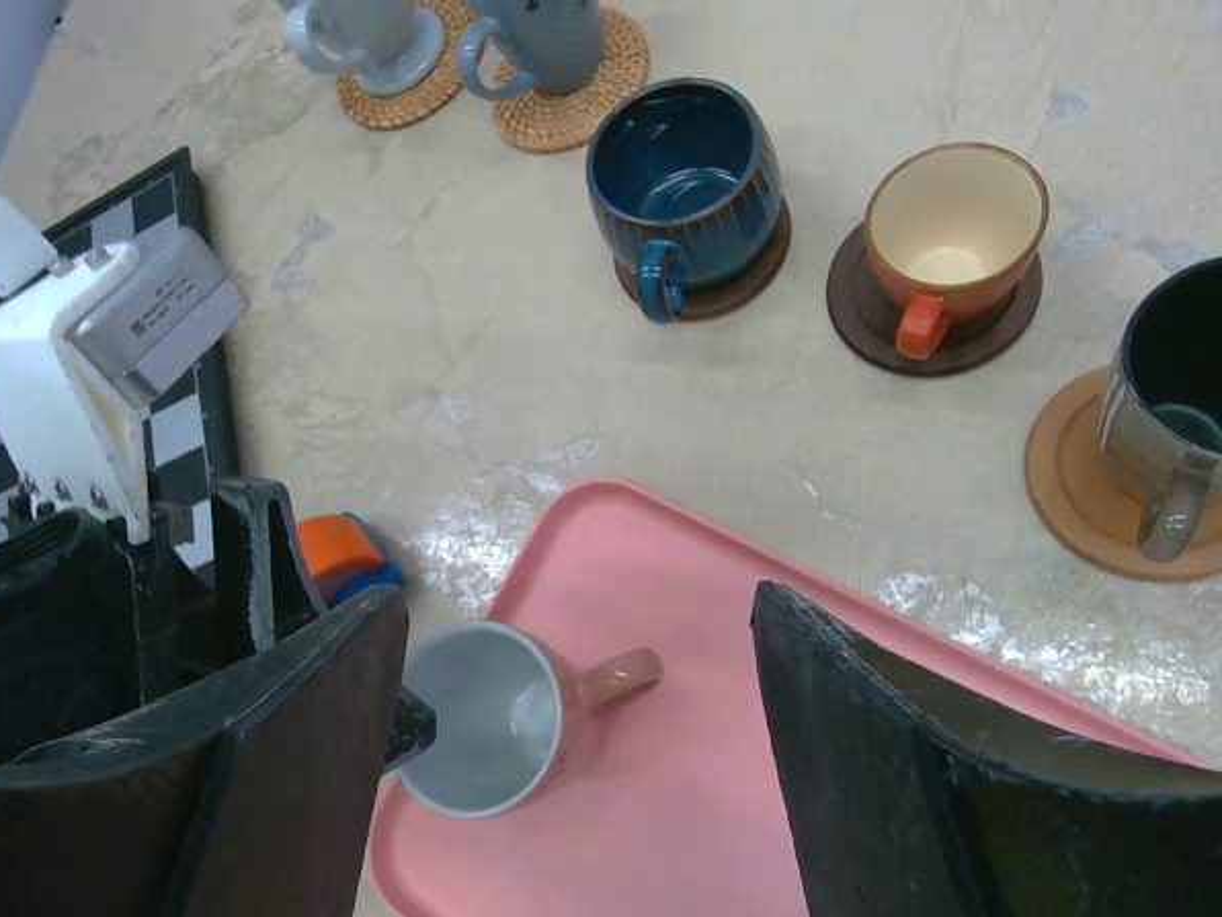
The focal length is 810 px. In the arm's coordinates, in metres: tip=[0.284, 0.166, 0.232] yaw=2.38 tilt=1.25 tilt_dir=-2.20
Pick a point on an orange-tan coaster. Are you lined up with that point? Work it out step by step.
Orange-tan coaster: pixel (540, 124)
Going straight down, the gripper lands at: (761, 713)
Offset right in the picture ≈ -0.098 m
Offset up in the picture ≈ 0.331 m
Picture right, in the arm's axes = (cos(yaw), sin(yaw)) = (cos(2.38), sin(2.38)) = (-0.724, 0.690)
Picture up, in the arm's axes = (-sin(yaw), cos(yaw)) = (-0.690, -0.724)
Move = offset right × picture right + offset up × picture up = -0.098 × (-0.724, 0.690) + 0.331 × (-0.690, -0.724) = (-0.157, -0.307) m
Goal = tip + move = (0.284, 0.166) + (-0.157, -0.307) = (0.127, -0.141) m
Distance to move = √((-0.157)² + (-0.307)²) = 0.345 m
Lined up (within 0.02 m)? 0.345 ≥ 0.02, so no
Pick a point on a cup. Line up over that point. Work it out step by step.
Cup: pixel (956, 220)
Going straight down, the gripper lands at: (761, 713)
Offset right in the picture ≈ 0.097 m
Offset up in the picture ≈ 0.173 m
Picture right, in the arm's axes = (cos(yaw), sin(yaw)) = (cos(2.38), sin(2.38)) = (-0.724, 0.690)
Picture up, in the arm's axes = (-sin(yaw), cos(yaw)) = (-0.690, -0.724)
Move = offset right × picture right + offset up × picture up = 0.097 × (-0.724, 0.690) + 0.173 × (-0.690, -0.724) = (-0.190, -0.058) m
Goal = tip + move = (0.284, 0.166) + (-0.190, -0.058) = (0.094, 0.108) m
Distance to move = √((-0.190)² + (-0.058)²) = 0.199 m
Lined up already (within 0.02 m)? 0.199 ≥ 0.02, so no
